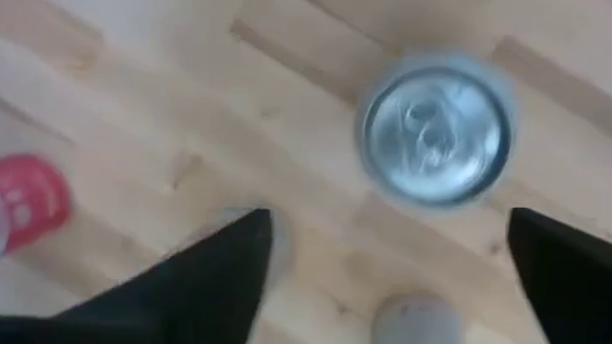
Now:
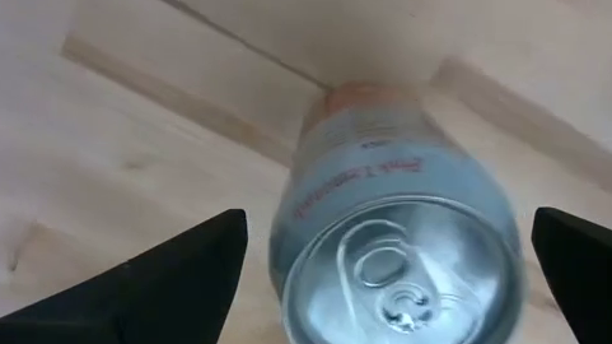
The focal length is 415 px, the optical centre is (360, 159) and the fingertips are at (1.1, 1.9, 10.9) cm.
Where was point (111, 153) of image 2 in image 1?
[252, 104]
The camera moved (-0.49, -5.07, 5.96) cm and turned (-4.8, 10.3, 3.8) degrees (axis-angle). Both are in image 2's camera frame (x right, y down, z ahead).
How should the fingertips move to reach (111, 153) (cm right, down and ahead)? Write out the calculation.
Same point in image 1: (252, 104)
Lens distortion: small
With the camera's turn undone = (252, 104) rotated by (4.8, -10.3, -3.8) degrees = (160, 74)
Parallax in y = 74 - 153 = -79 px
Pixels from centre = 74 - 159 = -85 px
Depth = (focal length * move down - pixels from centre * move ahead) / parallax = (415 * (-5.07) - (-85) * 5.96) / (-79) = (-2104.05 - (-506.6)) / (-79) = -1597.45 / (-79) = 20.2 cm
Right of the camera = (x - centre x) * depth / focal length = (111 - 360) * 20.2 / 415 = -12.1 cm
Down from the camera = (y - centre y) * depth / focal length = (153 - 159) * 20.2 / 415 = -0.3 cm
Offset = (right, down, depth) - fingertips = (-12.1, -0.3, 20.2) - (1.1, 1.9, 10.9) = (-13.2, -2.2, 9.3) cm
Between the fingers? no
